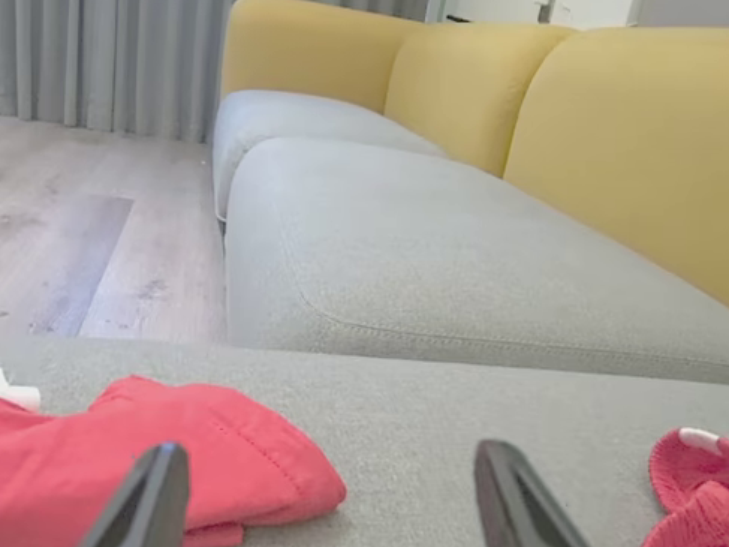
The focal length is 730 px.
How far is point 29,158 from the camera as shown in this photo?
8.532 ft

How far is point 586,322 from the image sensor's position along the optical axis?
70.9 centimetres

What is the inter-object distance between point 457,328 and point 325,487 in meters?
0.41

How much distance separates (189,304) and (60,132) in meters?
1.99

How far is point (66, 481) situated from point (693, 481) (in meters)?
0.27

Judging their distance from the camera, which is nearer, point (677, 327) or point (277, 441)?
point (277, 441)

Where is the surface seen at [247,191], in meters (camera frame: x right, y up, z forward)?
(-0.194, 0.132, 1.253)

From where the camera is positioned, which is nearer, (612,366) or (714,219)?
(612,366)

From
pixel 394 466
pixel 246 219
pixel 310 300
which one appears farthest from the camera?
pixel 246 219

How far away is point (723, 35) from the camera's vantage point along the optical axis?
1174 millimetres

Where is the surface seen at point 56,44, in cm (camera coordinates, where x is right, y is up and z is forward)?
(-135.2, 99.2, 334.9)

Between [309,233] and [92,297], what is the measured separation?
2.598 ft

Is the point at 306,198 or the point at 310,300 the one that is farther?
the point at 306,198

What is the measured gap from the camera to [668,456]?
321 mm

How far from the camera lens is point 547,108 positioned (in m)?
1.59

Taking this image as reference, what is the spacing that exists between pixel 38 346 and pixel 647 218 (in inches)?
39.34

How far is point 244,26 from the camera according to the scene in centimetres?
273.1

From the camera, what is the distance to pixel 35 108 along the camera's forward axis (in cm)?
339.9

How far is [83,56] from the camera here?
11.108 feet

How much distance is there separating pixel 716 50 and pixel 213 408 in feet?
3.61

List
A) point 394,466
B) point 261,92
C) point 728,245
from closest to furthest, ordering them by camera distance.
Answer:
point 394,466 < point 728,245 < point 261,92

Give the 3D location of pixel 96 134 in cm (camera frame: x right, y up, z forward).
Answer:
(-117.7, 60.2, 331.1)

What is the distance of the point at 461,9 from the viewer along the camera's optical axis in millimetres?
3103
